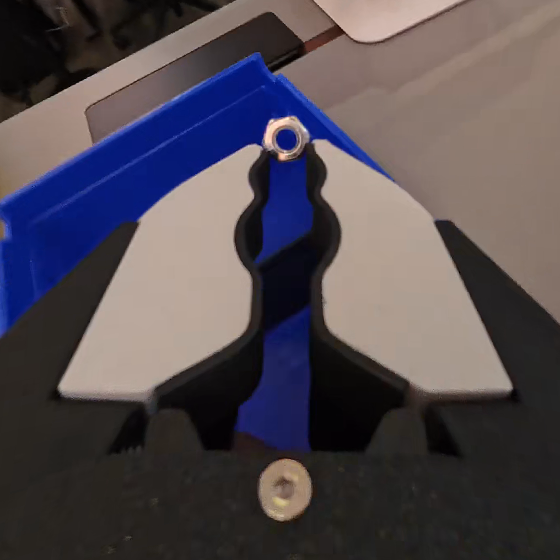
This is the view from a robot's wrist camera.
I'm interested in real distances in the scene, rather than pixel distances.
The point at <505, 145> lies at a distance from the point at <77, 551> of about 14.0 inches.
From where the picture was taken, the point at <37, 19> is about 81.1 inches away.
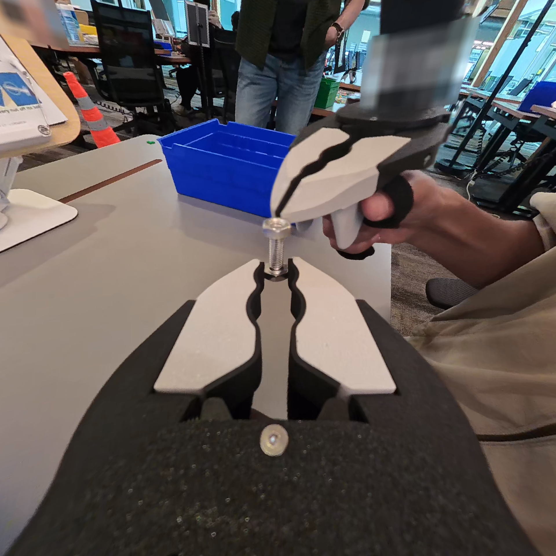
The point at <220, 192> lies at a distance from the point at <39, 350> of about 13.6 inches.
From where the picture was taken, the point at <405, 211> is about 6.2 inches away.
